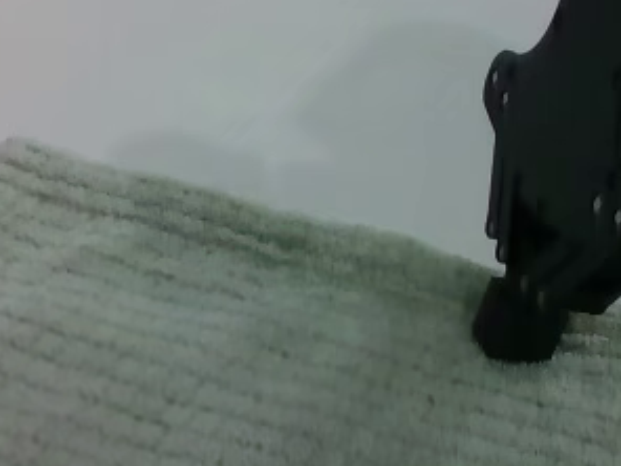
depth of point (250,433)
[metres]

0.305 m

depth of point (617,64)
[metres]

0.276 m

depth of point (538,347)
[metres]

0.320 m

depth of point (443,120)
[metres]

0.414 m

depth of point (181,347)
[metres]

0.329 m

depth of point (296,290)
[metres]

0.347 m

